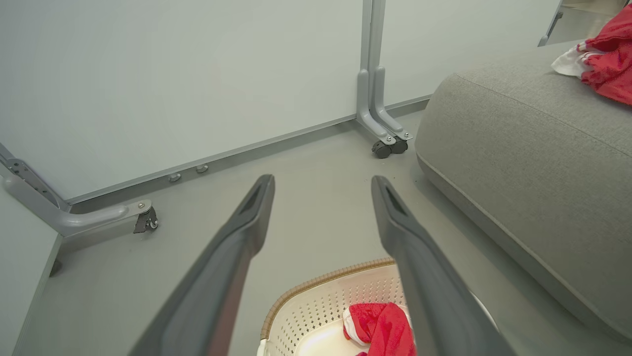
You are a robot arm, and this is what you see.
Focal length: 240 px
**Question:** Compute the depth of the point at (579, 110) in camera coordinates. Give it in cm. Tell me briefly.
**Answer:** Looking through the camera, the point at (579, 110) is about 34.8 cm away.

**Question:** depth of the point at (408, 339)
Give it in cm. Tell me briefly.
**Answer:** From the lens, the point at (408, 339) is about 36.9 cm away.

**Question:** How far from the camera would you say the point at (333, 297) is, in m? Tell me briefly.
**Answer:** Relative to the camera, the point at (333, 297) sits at a depth of 0.413 m.

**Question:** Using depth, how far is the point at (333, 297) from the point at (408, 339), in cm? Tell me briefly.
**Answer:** Between the point at (333, 297) and the point at (408, 339), the distance is 13.0 cm.

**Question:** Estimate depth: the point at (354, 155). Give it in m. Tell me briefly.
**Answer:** Measured from the camera, the point at (354, 155) is 0.832 m away.

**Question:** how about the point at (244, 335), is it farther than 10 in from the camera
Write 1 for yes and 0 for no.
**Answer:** 1

